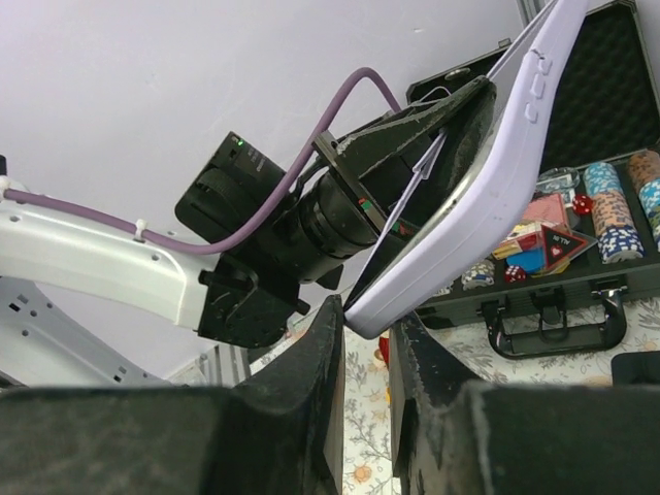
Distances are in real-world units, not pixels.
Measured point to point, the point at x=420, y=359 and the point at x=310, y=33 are 0.670 m apart.
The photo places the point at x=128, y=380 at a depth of 0.445 m.
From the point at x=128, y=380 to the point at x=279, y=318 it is 0.205 m.
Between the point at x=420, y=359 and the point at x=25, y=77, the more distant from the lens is the point at x=25, y=77.
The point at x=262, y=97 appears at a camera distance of 0.683 m.
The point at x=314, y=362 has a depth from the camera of 0.091 m.
